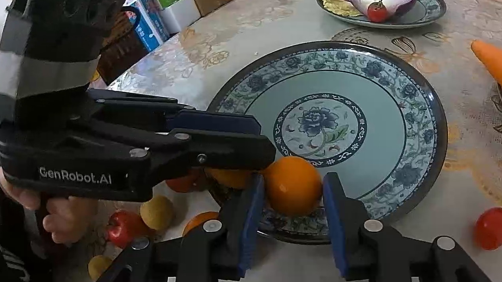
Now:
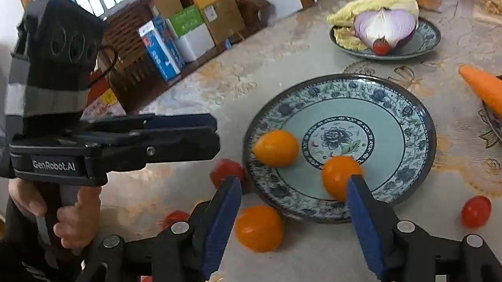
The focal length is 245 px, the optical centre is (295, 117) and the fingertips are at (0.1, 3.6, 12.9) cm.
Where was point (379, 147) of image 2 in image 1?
[372, 135]
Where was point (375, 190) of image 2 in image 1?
[367, 195]
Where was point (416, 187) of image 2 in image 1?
[422, 195]
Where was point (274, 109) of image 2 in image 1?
[243, 82]
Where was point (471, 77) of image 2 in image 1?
[486, 55]
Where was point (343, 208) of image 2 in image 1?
[322, 220]
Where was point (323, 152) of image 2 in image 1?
[299, 140]
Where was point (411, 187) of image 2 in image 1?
[415, 194]
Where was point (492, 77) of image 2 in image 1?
out of view
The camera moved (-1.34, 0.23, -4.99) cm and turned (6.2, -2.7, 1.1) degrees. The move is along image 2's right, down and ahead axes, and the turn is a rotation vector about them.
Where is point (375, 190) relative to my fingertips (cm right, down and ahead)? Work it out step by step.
Same point in image 1: (367, 195)
Lens distortion: small
Corrected for the turn = (367, 195) rotated by (-6.2, 2.7, -1.1) degrees = (385, 225)
Disparity in y = 225 − 190 = 35 px
Pixels from centre = 225 − 117 = 108 px
Depth = (focal length × move down − pixels from centre × move ahead) ÷ disparity = (245 × 0.23 − 108 × (-4.99)) ÷ 35 = (56.35 − (-538.92)) ÷ 35 = 595.27 ÷ 35 = 17.0 cm
Right of the camera ≈ 6.0 cm
Down from the camera ≈ 5.5 cm
From the fingertips = (right, down, depth) − fingertips = (6.0, 5.5, 17.0) − (0.1, 3.6, 12.9) = (5.9, 1.9, 4.1) cm
Would closing now pinch that exact spot? no
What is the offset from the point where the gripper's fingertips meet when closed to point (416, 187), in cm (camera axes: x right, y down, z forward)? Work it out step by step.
Same point in image 1: (422, 195)
Lens distortion: significant, but it mostly cancels in the depth
Corrected for the turn = (422, 195) rotated by (-6.2, 2.7, -1.1) degrees = (445, 225)
Disparity in y = 225 − 187 = 38 px
Pixels from centre = 225 − 117 = 108 px
Depth = (focal length × move down − pixels from centre × move ahead) ÷ disparity = (245 × 0.23 − 108 × (-4.99)) ÷ 38 = (56.35 − (-538.92)) ÷ 38 = 595.27 ÷ 38 = 15.7 cm
Right of the camera ≈ 8.8 cm
Down from the camera ≈ 5.1 cm
From the fingertips = (right, down, depth) − fingertips = (8.8, 5.1, 15.7) − (0.1, 3.6, 12.9) = (8.7, 1.5, 2.8) cm
Would closing now pinch that exact spot? no
